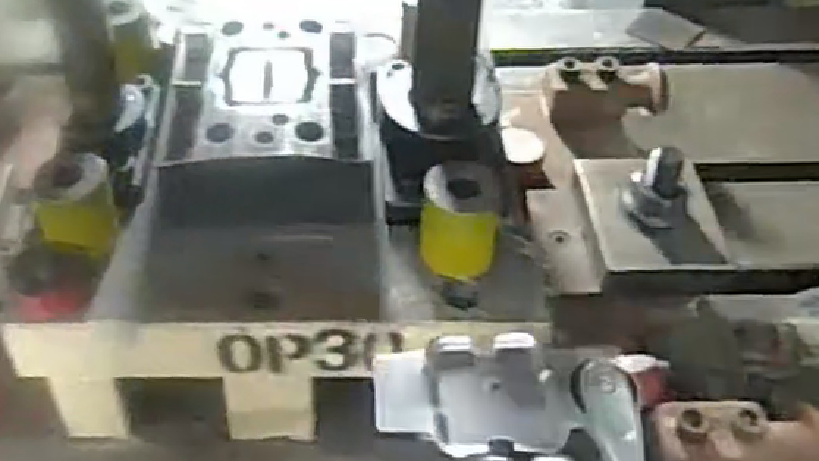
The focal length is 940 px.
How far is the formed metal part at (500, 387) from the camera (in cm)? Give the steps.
Endpoints: (373, 362), (601, 355)
Real size ≈ 10.2 cm
Apparent size = sqrt((601 - 373)^2 + (362 - 355)^2) = 228 px
Distance from the camera = focal length * real size / apparent size = 940 * 10.2 / 228 = 42.1 cm
